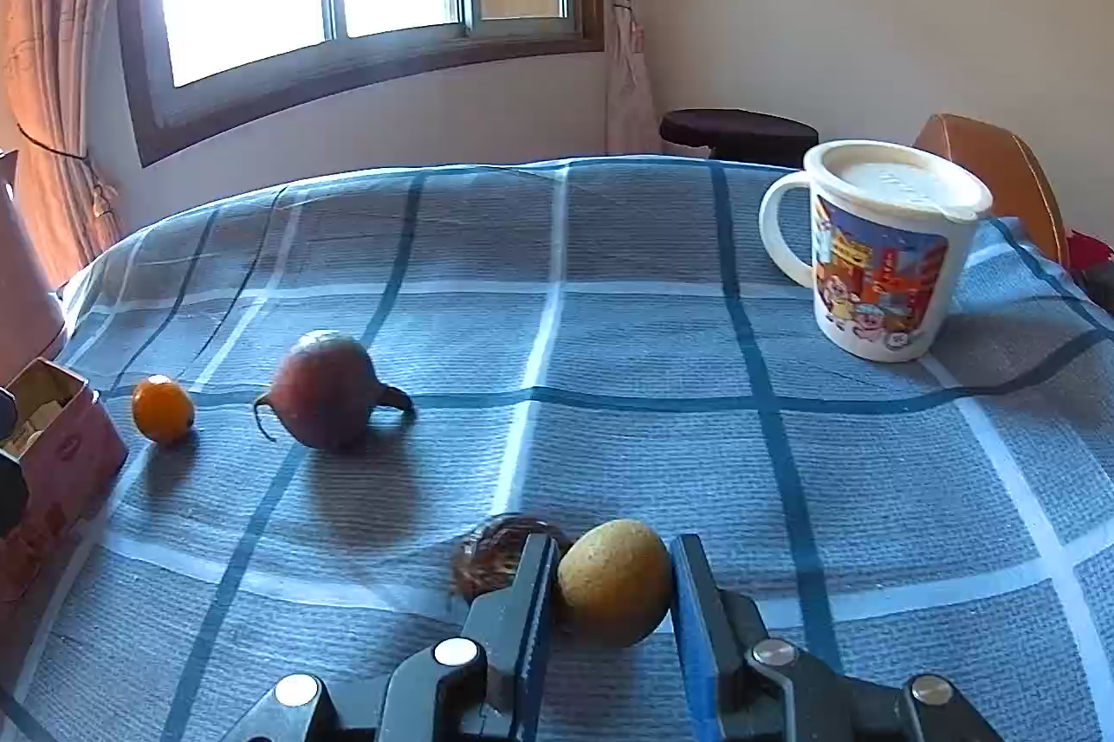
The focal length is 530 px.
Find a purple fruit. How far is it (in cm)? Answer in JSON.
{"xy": [325, 392], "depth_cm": 18.9}
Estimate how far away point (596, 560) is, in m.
0.108
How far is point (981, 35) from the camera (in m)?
1.284
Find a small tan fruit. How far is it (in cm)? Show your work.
Location: (618, 572)
Endpoints: (563, 602), (671, 566)
Size in pixels = sqrt((671 - 563)**2 + (602 - 566)**2) = 114 px
Physical size ~ 2.4 cm
Depth = focal length * physical size / size in pixels = 530 * 2.4 / 114 = 11.2 cm
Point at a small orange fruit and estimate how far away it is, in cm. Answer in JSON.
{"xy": [161, 408], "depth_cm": 20.2}
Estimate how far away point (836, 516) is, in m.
0.184
